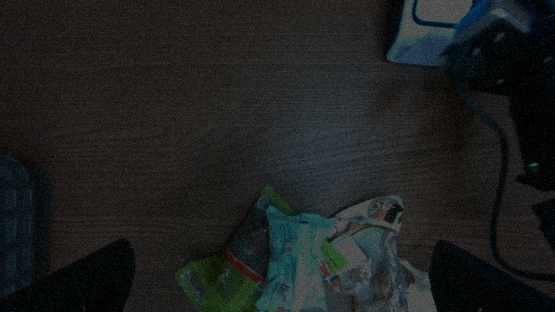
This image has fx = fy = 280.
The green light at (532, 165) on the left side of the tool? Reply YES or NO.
NO

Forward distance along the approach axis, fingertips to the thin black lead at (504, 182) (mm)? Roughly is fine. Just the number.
263

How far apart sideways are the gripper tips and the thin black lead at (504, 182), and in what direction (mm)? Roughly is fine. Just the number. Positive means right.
314

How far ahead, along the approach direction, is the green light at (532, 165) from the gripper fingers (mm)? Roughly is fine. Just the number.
154

